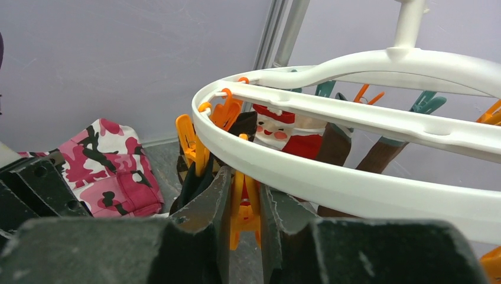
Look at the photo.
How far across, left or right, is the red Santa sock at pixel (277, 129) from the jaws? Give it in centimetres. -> 2.8 centimetres to the right
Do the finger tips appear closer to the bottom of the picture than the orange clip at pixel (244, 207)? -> no
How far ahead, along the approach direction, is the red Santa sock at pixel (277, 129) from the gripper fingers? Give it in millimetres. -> about 82 millimetres
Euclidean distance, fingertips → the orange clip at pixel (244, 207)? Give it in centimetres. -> about 2.2 centimetres
